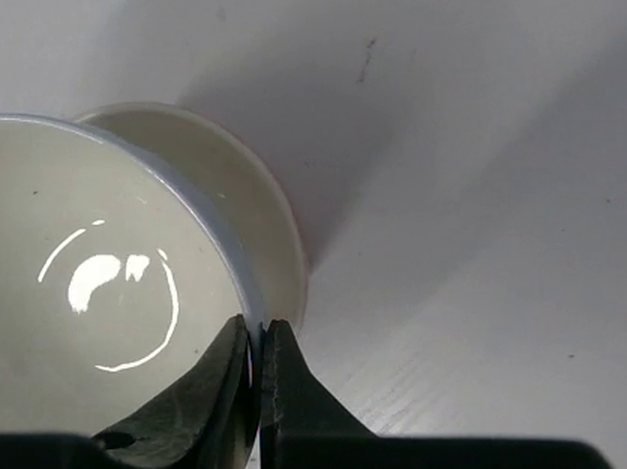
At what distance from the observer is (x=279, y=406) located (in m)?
0.087

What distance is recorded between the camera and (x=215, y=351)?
11.5cm

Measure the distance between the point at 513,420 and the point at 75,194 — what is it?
0.189 metres

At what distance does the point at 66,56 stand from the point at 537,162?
20.5 cm

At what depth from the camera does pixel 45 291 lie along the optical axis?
179 millimetres

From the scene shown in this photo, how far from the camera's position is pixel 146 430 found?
0.076 metres

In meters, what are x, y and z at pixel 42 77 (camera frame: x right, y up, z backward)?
(-0.123, 0.071, -0.263)

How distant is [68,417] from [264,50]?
160mm

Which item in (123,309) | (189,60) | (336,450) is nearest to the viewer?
(336,450)

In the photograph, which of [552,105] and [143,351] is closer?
[143,351]

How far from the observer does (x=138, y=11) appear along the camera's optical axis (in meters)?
0.253

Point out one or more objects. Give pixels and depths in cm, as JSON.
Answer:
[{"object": "white bowl", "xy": [14, 279], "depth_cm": 17.4}]

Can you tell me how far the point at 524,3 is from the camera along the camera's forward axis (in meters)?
0.229

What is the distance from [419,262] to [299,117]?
3.04 inches

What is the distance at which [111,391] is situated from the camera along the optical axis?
0.596ft

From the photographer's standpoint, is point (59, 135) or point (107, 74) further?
point (107, 74)

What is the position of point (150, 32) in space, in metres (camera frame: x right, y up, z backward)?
(-0.070, 0.087, -0.253)

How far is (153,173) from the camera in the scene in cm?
13.1
